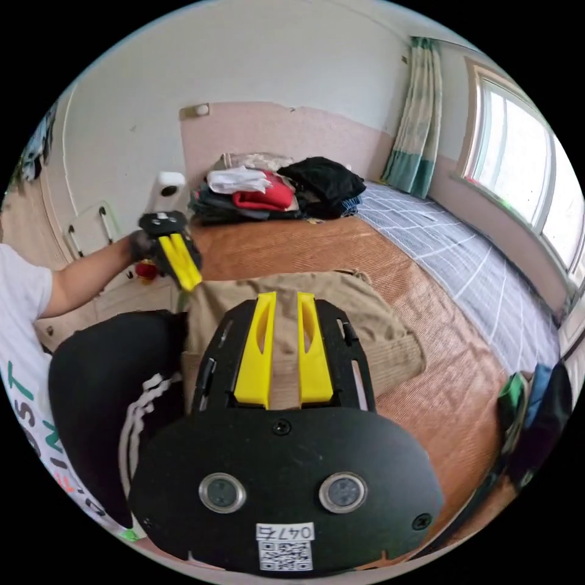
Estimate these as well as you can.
**Question:** Roughly how much farther back than pixel <281, 261> is pixel <405, 209>?
a: 59cm b: 29cm c: 14cm
**Answer:** a

**Question:** How far does pixel <365, 159> sit from pixel <281, 261>?
a: 405cm b: 781cm c: 1507cm d: 210cm
**Answer:** d

**Question:** So how far away from us is pixel <365, 159> in this picture?
a: 324cm b: 160cm
**Answer:** b

**Question:** At what distance from the camera does pixel <311, 219> appear?
a: 78cm b: 141cm
**Answer:** a

**Question:** How far away does pixel <365, 231> sit from the point where this was shot?
a: 75cm b: 133cm
**Answer:** a

**Question:** How far is pixel <365, 231> to pixel <405, 209>?
a: 82cm b: 51cm
**Answer:** a

